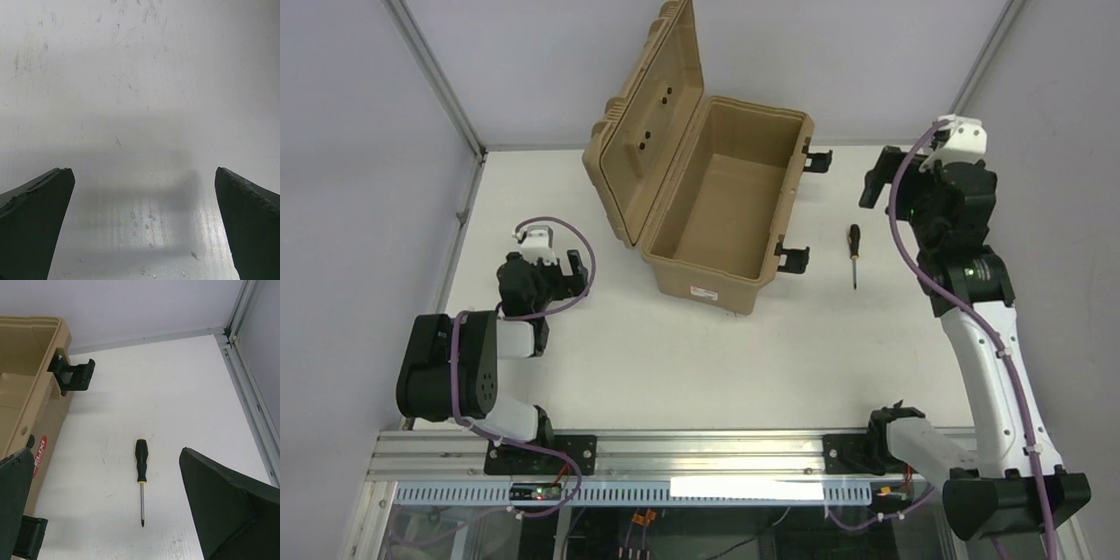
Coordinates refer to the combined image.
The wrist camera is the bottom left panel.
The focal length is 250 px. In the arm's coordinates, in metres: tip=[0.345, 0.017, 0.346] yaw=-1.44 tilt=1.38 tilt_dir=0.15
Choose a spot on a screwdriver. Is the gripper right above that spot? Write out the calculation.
Screwdriver: pixel (141, 469)
Spot straight below the gripper: (132, 522)
Gap right in the picture ≈ 0.022 m
Gap up in the picture ≈ 0.088 m
Picture right, in the arm's axes = (cos(yaw), sin(yaw)) = (cos(-1.44), sin(-1.44)) = (0.130, -0.991)
Picture up, in the arm's axes = (-sin(yaw), cos(yaw)) = (0.991, 0.130)
Move = gap right * picture right + gap up * picture up = 0.022 * (0.130, -0.991) + 0.088 * (0.991, 0.130) = (0.090, -0.010) m
Target = tip + move = (0.345, 0.017) + (0.090, -0.010) = (0.435, 0.007) m
Length of the move = sqrt(0.090^2 + (-0.010)^2) = 0.091 m
Lined up (within 0.02 m)? 0.091 >= 0.02, so no
